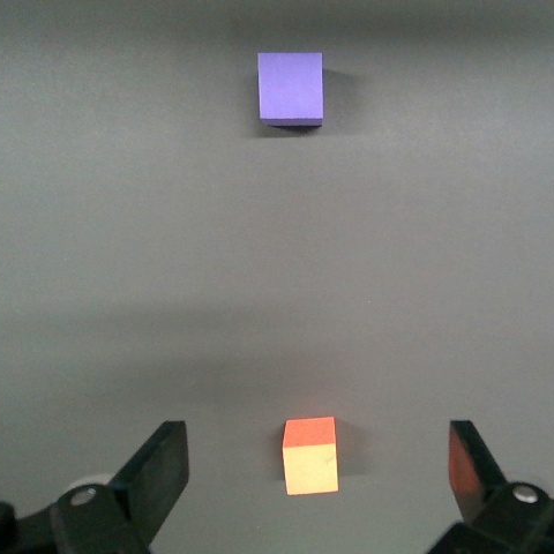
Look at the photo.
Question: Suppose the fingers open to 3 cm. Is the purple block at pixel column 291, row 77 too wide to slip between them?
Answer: yes

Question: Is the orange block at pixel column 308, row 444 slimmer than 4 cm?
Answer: no

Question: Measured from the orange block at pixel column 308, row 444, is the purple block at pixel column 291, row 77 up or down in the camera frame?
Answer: up

